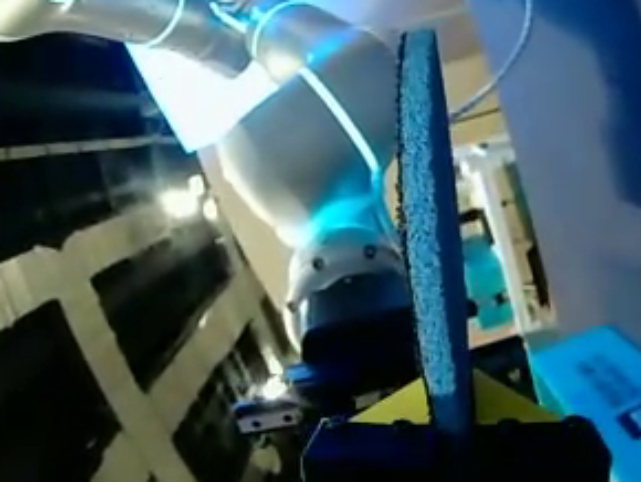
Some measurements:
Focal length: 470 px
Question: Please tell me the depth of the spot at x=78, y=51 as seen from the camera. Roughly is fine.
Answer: Roughly 181 inches.

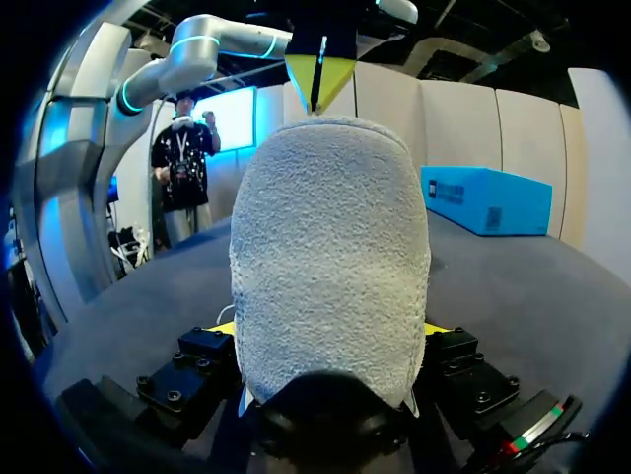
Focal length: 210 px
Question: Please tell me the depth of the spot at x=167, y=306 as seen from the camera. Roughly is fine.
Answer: Roughly 6 inches.

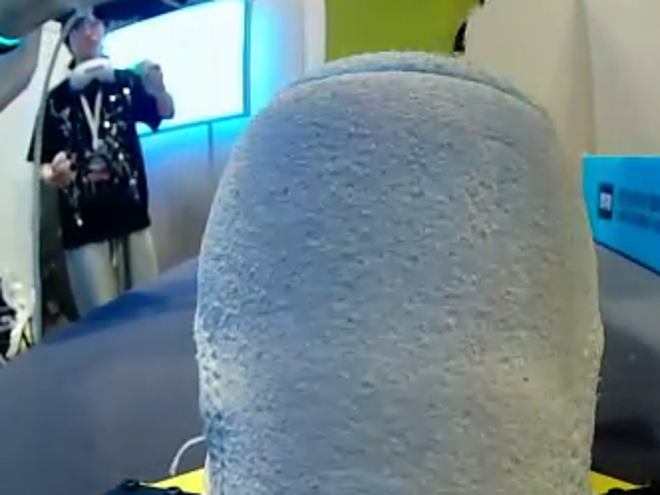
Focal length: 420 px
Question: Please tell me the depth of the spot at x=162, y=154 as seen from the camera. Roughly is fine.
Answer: Roughly 81 inches.

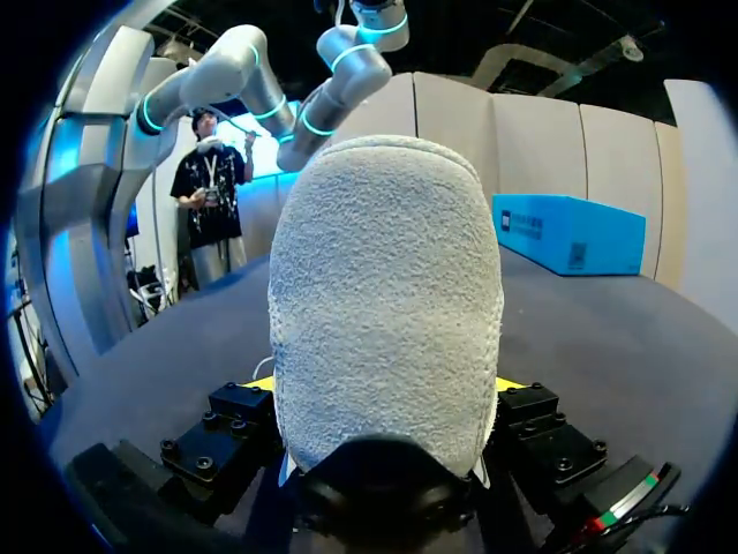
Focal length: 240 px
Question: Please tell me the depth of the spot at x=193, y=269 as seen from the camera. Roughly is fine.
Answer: Roughly 85 inches.

